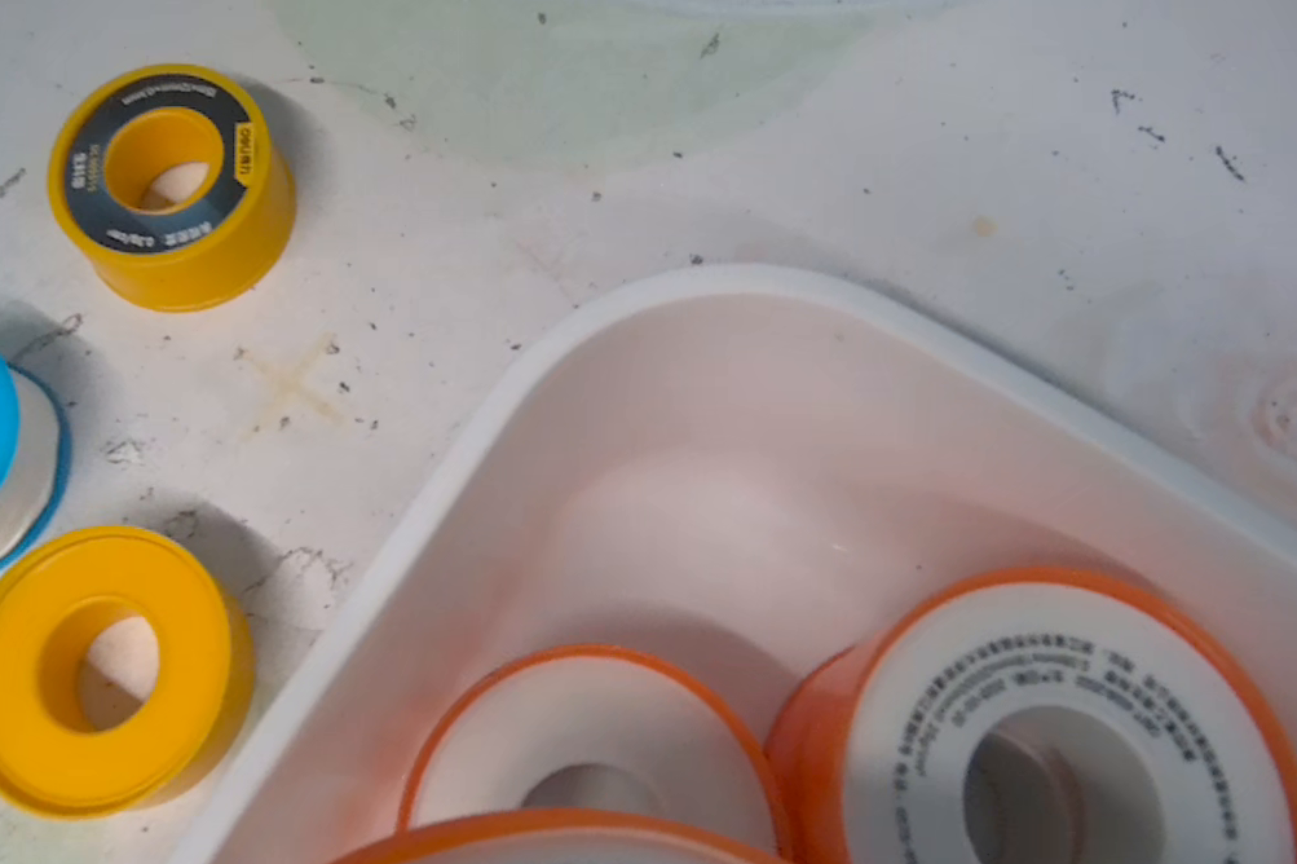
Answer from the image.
- Scanning upward from the bottom edge of the image, which of the yellow spool at (181, 251) or the white-faced orange spool at (940, 730) do you hit first?
- the white-faced orange spool
- If things can only be pushed leftward in the camera's view, which of the white-faced orange spool at (940, 730) or the yellow spool at (181, 251) should be pushed to widen the gap between them?
- the yellow spool
- Is the yellow spool at (181, 251)'s center x pixel coordinate less than the white-faced orange spool at (940, 730)'s?
- yes
- Suppose you list the objects from nearest to farthest relative to the camera. Is the yellow spool at (181, 251) listed later than the white-faced orange spool at (940, 730)?
- yes
